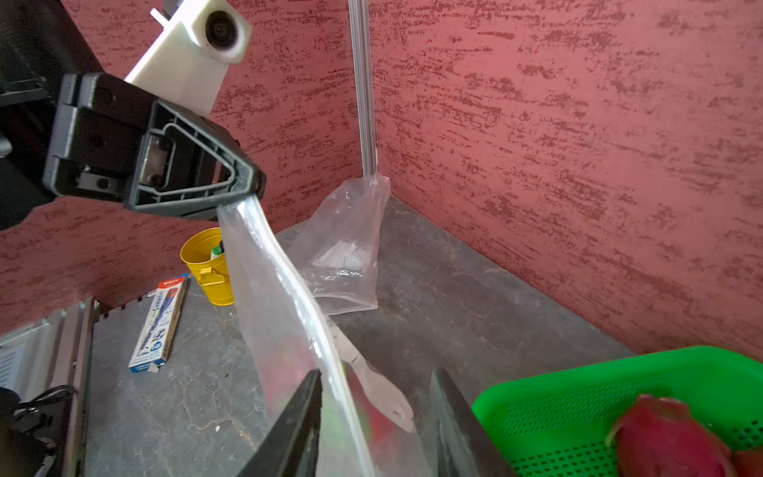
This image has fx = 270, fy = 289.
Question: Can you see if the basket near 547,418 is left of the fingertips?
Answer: No

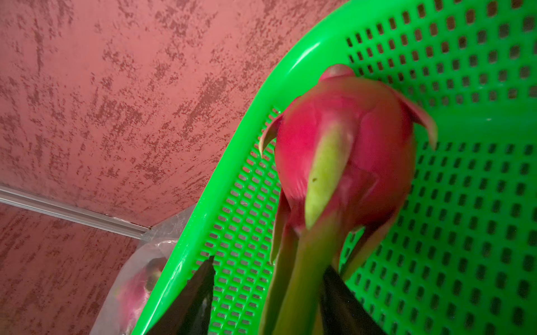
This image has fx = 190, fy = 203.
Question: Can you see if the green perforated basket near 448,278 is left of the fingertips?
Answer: No

